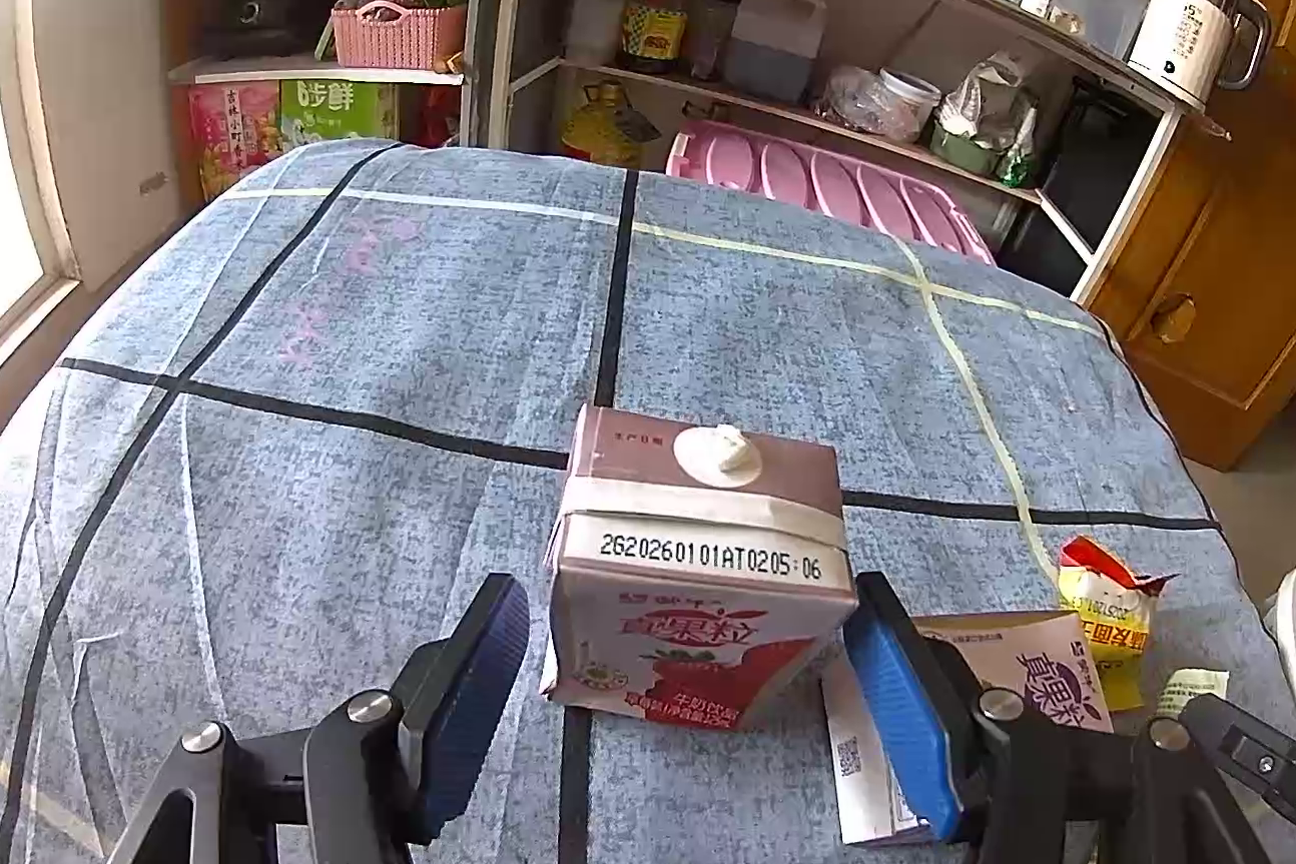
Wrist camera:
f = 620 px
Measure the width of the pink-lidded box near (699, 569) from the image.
50 mm.
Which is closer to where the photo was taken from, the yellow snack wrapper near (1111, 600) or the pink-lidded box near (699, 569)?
The pink-lidded box.
